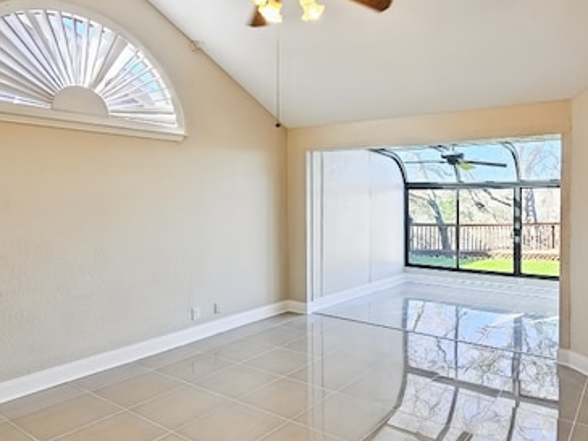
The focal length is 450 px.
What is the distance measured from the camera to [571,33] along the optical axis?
2946 millimetres

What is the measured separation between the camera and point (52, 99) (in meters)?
3.59

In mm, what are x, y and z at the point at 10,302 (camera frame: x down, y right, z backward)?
(603, -1990, -3384)

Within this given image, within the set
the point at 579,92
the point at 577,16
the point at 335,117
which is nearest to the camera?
the point at 577,16

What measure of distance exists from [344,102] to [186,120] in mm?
1580

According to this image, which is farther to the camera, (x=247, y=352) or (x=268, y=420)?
(x=247, y=352)

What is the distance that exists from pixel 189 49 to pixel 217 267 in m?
2.16

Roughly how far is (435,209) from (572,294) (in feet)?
15.6

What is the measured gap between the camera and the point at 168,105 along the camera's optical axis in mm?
4358

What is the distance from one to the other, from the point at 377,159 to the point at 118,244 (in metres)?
4.48

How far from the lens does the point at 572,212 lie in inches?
135

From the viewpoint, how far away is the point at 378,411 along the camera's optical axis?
287cm

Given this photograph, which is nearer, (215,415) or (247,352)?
(215,415)

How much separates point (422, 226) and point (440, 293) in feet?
5.97

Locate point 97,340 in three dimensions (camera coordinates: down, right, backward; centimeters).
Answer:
(101, -160, -385)

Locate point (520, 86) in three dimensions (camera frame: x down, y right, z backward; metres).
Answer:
(-1.10, 1.88, -3.57)

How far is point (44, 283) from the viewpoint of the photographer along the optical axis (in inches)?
140

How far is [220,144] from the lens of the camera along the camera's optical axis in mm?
4807

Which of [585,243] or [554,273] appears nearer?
[585,243]

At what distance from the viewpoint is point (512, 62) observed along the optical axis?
11.1ft

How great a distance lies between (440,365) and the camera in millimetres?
3616

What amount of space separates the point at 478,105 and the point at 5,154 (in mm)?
3787

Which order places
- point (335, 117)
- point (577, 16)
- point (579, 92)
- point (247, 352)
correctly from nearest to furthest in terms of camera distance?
point (577, 16)
point (579, 92)
point (247, 352)
point (335, 117)
